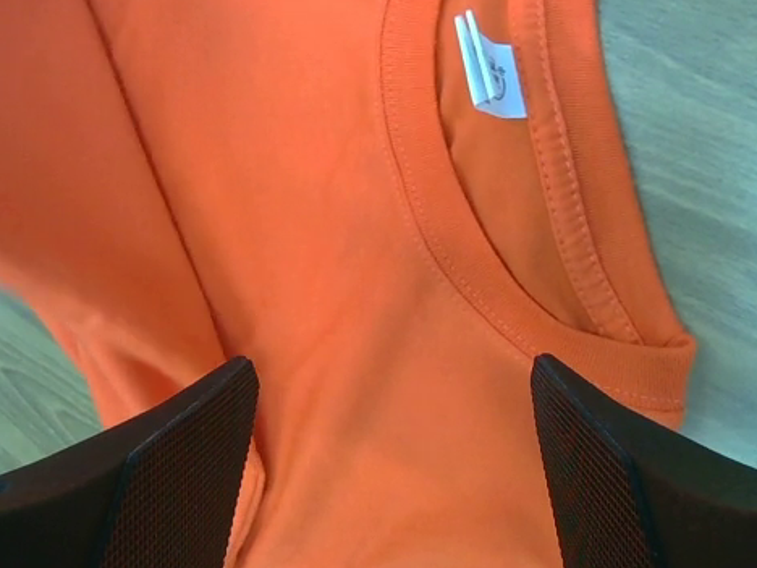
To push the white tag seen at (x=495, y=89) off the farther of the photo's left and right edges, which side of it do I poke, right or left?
Right.
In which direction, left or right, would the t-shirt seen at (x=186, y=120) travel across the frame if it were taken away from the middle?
Left.
